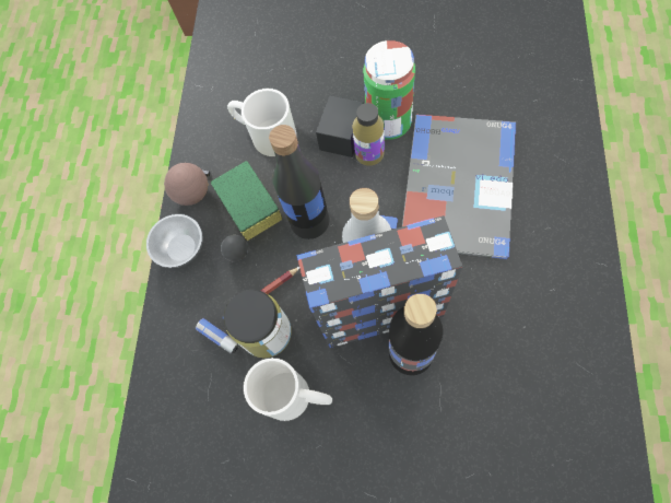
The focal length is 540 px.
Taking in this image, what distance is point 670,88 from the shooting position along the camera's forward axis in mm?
1834

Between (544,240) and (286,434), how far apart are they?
1.476ft

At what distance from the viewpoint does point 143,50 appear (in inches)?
82.69

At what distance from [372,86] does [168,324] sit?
443mm

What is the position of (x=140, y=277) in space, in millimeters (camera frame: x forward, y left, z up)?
(1759, 633, -83)

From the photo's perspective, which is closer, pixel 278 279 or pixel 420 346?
pixel 420 346

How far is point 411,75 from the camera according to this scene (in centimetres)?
74.3

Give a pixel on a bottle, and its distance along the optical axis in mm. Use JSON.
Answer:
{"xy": [414, 336], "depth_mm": 566}

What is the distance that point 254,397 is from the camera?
672 mm

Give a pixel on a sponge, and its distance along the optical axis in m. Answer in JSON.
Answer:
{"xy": [247, 200], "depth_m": 0.800}

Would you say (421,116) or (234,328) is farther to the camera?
(421,116)

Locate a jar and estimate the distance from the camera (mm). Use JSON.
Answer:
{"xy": [390, 85], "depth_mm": 738}

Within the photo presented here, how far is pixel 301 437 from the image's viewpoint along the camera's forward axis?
27.97 inches

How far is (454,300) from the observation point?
758mm

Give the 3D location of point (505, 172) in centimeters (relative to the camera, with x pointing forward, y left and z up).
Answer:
(81.0, -25.3, 11.8)

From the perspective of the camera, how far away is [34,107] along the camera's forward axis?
204.9 cm

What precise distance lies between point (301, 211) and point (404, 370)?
9.71 inches

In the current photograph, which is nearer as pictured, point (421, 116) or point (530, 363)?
point (530, 363)

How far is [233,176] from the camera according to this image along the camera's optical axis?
0.817m

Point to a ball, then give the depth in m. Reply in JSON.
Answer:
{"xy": [186, 184], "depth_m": 0.796}

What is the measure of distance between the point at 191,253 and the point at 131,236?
3.620 ft
